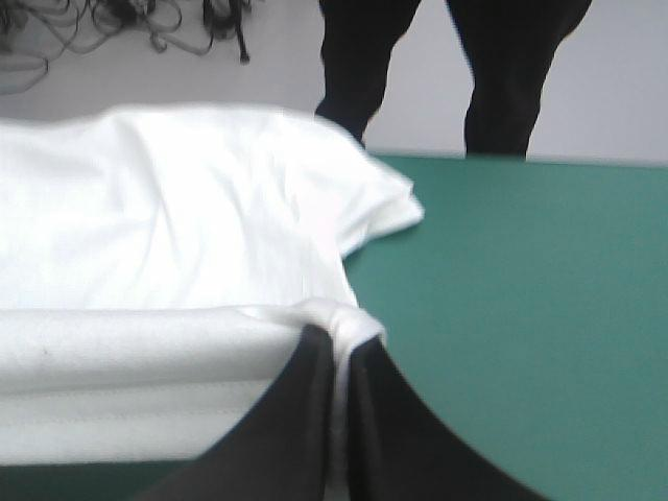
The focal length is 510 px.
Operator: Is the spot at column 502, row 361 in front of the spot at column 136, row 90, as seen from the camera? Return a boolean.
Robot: True
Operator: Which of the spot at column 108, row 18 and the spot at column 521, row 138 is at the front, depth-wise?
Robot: spot at column 521, row 138
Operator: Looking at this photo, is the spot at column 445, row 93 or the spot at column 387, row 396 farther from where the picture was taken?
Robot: spot at column 445, row 93
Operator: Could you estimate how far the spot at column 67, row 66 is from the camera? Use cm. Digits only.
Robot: 171
